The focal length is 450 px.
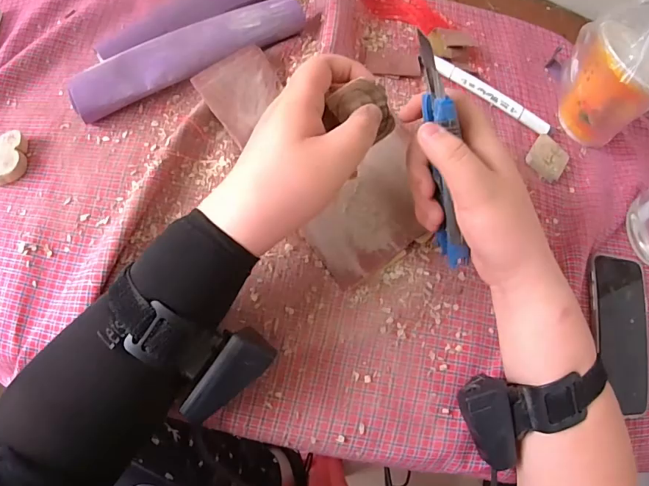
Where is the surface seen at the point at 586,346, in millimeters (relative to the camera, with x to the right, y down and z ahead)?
(183, 66, 268)

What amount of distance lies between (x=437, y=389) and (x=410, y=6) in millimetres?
414

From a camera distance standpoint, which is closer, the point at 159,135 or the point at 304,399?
the point at 304,399

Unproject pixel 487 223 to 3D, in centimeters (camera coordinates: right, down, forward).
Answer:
(9.7, -1.3, 25.6)

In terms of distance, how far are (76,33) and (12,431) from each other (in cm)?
40.9

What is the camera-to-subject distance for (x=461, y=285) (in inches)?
14.04

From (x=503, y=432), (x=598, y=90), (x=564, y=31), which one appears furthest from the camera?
(x=564, y=31)

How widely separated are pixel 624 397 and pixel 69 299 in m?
0.493

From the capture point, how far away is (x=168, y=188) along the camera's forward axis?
1.168ft

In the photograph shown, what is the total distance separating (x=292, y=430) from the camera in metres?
0.305

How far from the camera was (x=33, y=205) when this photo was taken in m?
0.339

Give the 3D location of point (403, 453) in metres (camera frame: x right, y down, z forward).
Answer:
(0.064, 0.154, 0.309)

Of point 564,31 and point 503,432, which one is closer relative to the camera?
point 503,432

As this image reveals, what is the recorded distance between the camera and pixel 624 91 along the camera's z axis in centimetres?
32.6

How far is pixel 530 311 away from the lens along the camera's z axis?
0.269m

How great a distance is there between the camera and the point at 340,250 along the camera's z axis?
0.351 meters

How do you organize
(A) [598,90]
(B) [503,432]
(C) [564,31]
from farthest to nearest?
(C) [564,31] → (A) [598,90] → (B) [503,432]

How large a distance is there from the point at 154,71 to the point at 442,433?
0.388 m

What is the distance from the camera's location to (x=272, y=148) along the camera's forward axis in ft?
0.846

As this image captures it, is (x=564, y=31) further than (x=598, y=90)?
Yes

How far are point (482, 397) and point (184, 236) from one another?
0.218 meters

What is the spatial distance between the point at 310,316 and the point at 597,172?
348 mm

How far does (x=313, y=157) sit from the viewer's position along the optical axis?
256 millimetres
